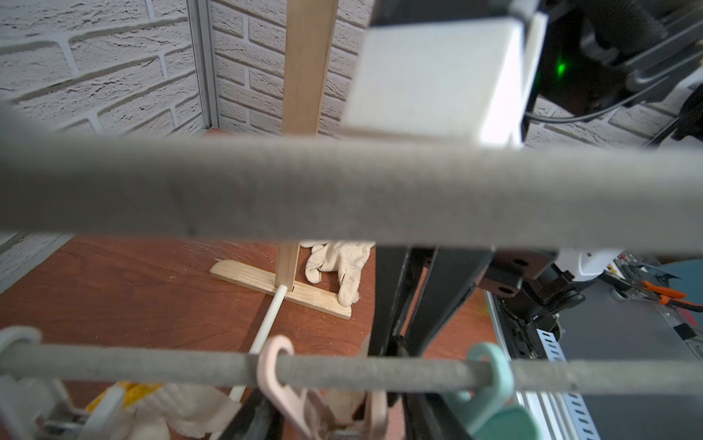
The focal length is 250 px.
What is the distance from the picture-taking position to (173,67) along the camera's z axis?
0.51m

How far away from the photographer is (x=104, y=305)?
32.0 cm

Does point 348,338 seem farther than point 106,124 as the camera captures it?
No

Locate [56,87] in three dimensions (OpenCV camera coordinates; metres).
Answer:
(-0.389, -0.177, 0.332)

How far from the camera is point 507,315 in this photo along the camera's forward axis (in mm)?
476

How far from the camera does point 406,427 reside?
0.08 meters

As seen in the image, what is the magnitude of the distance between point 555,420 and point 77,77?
0.85 m

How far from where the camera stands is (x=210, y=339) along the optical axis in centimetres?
32.5

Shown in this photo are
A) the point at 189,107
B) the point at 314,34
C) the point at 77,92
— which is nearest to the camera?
the point at 314,34

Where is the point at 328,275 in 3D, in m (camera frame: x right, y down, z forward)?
(-0.031, 0.081, 0.437)

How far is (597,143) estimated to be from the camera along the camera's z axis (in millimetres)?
587

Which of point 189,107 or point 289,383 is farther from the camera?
point 189,107

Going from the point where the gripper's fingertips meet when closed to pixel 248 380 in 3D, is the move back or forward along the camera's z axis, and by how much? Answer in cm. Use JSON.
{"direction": "back", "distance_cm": 3.2}

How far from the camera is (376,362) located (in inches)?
2.59

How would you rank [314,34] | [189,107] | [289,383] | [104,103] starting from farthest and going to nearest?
[189,107]
[104,103]
[314,34]
[289,383]

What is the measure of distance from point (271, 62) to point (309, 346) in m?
0.58

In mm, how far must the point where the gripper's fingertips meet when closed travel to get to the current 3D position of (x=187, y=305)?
338

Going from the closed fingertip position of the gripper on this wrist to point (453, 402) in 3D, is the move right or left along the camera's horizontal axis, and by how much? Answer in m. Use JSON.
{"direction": "right", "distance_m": 0.030}

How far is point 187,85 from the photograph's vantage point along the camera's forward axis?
0.56 m

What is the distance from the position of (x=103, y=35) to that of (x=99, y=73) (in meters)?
0.05

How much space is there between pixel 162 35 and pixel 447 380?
2.168ft

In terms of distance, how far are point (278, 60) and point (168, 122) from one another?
276mm

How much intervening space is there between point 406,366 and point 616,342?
734mm

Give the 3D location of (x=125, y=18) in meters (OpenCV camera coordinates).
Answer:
(-0.349, -0.310, 0.390)

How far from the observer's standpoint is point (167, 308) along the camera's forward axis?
0.34 meters

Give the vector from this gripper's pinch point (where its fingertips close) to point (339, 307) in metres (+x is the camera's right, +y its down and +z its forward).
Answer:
(-0.010, 0.069, 0.297)
